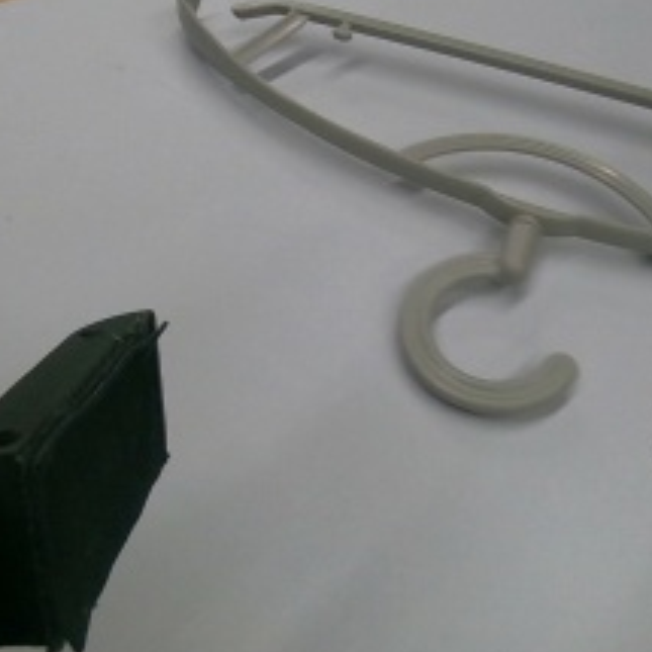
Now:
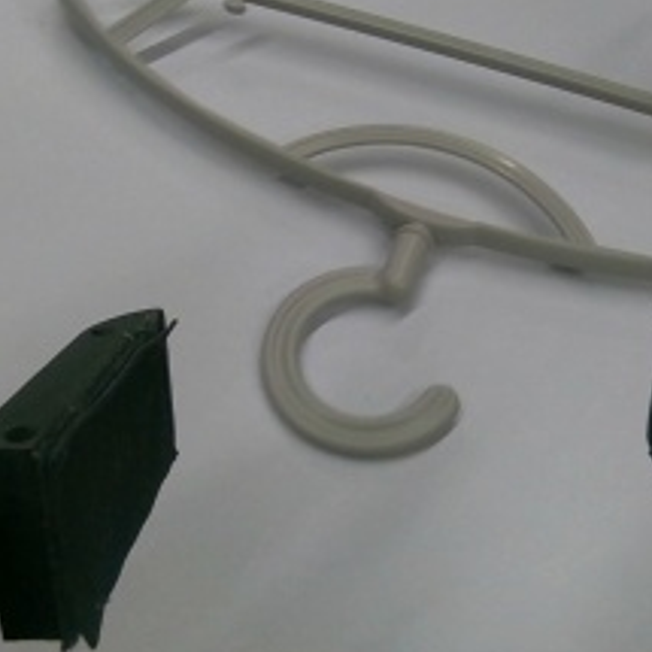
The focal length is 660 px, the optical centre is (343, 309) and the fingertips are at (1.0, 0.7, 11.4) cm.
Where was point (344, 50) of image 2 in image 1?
[444, 67]
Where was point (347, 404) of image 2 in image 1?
[479, 370]
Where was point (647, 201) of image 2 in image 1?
out of view
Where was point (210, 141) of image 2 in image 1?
[329, 151]
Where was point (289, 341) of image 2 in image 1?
[422, 316]
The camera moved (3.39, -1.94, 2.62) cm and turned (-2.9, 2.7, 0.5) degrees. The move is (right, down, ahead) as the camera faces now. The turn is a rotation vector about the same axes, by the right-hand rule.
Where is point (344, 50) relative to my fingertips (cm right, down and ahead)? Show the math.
Same point in image 1: (444, 67)
Lens distortion: small
With the camera's turn undone = (444, 67) rotated by (2.9, -2.7, -0.5) degrees = (412, 29)
Disparity in x = 412 - 344 = 68 px
Pixels from centre = 412 - 343 = 69 px
Depth = (focal length · move right - pixels from centre · move ahead) / disparity = (660 · 3.39 - 69 · 2.62) / 68 = (2237.4 - 180.78) / 68 = 2056.62 / 68 = 30.2 cm
Right of the camera = (x - centre x) · depth / focal length = (344 - 343) · 30.2 / 660 = 0.0 cm
Down from the camera = (y - centre y) · depth / focal length = (50 - 309) · 30.2 / 660 = -11.9 cm
From the fingertips = (right, down, depth) - fingertips = (0.0, -11.9, 30.2) - (1.0, 0.7, 11.4) = (-1.0, -12.6, 18.8) cm
Is that point where the fingertips would close? no
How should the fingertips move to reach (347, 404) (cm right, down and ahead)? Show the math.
Same point in image 1: (479, 370)
Lens distortion: small
With the camera's turn undone = (479, 370) rotated by (2.9, -2.7, -0.5) degrees = (447, 335)
Disparity in x = 447 - 347 = 100 px
Pixels from centre = 447 - 343 = 104 px
Depth = (focal length · move right - pixels from centre · move ahead) / disparity = (660 · 3.39 - 104 · 2.62) / 100 = (2237.4 - 272.48) / 100 = 1964.92 / 100 = 19.6 cm
Right of the camera = (x - centre x) · depth / focal length = (347 - 343) · 19.6 / 660 = 0.1 cm
Down from the camera = (y - centre y) · depth / focal length = (404 - 309) · 19.6 / 660 = 2.8 cm
From the fingertips = (right, down, depth) - fingertips = (0.1, 2.8, 19.6) - (1.0, 0.7, 11.4) = (-0.9, 2.1, 8.2) cm
Is that point where the fingertips would close? no
